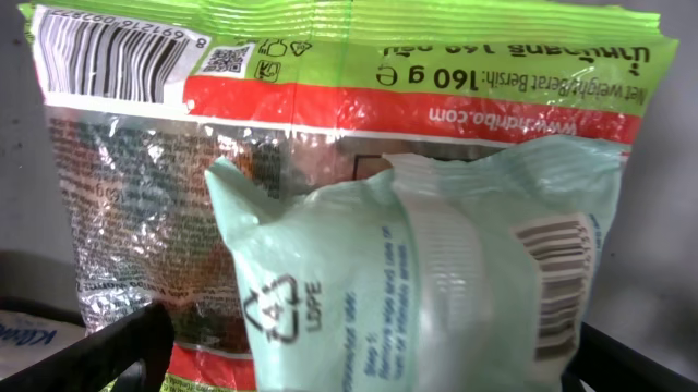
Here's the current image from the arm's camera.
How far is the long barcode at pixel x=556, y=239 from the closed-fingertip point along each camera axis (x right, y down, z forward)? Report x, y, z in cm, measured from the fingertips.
3.8, -2.6, -3.2
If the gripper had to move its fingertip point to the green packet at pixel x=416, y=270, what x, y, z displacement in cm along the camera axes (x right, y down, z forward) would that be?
1.2, -2.2, -3.8
